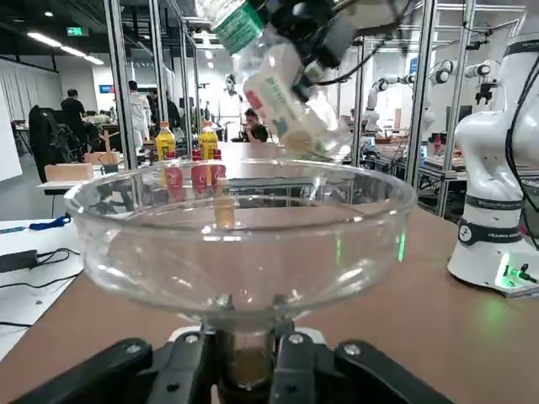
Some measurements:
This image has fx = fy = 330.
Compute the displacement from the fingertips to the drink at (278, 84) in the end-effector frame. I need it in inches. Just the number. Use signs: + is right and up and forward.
[0.5, 6.1, 8.3]
